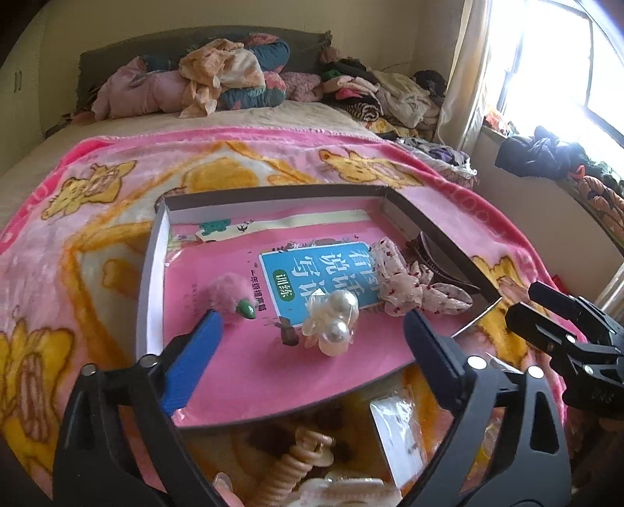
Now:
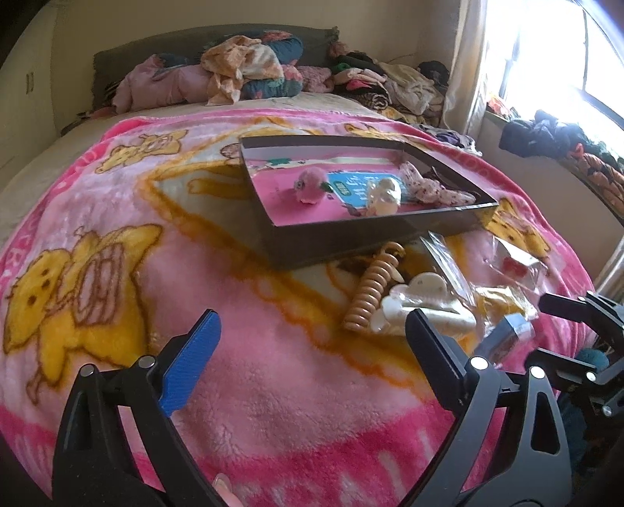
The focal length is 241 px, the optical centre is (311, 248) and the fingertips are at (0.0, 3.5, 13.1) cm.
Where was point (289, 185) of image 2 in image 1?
[210, 282]
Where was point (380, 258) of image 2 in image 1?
[294, 455]
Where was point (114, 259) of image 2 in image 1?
[36, 375]
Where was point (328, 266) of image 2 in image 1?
[234, 440]
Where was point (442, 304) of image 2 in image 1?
[372, 500]
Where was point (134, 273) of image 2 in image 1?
[52, 403]
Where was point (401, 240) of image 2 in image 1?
[345, 398]
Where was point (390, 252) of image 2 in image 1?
[313, 446]
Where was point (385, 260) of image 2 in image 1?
[301, 459]
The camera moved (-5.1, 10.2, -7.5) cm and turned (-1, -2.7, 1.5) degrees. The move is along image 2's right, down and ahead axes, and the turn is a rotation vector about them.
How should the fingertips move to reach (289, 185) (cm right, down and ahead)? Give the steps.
Same point in image 1: (210, 282)
Lens distortion: small
With the camera's turn undone = (210, 282) rotated by (1, 2.7, -1.5) degrees = (224, 280)
Parallax in y = 280 - 185 = 95 px
Pixels from centre = 280 - 248 = 32 px
Depth = (focal length · move down - pixels from centre · move ahead) / parallax = (241 · 10.2 - 32 · (-7.5)) / 95 = (2458.2 - (-240)) / 95 = 2698.2 / 95 = 28.4 cm
Right of the camera ≈ -2.6 cm
Down from the camera ≈ -7.6 cm
Offset = (right, down, depth) - fingertips = (-2.6, -7.6, 28.4) - (0.0, 3.5, 13.1) = (-2.6, -11.1, 15.3) cm
Is that point where the fingertips would close? no
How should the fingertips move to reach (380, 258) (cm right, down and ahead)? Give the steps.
Same point in image 1: (294, 455)
Lens distortion: too large to triangulate
Estimated depth ≈ 17.0 cm
Right of the camera = (x - centre x) · depth / focal length = (380 - 311) · 17.0 / 241 = 4.9 cm
Down from the camera = (y - centre y) · depth / focal length = (258 - 248) · 17.0 / 241 = 0.7 cm
Offset = (right, down, depth) - fingertips = (4.9, 0.7, 17.0) - (0.0, 3.5, 13.1) = (4.9, -2.8, 3.9) cm
Is that point where the fingertips would close? no
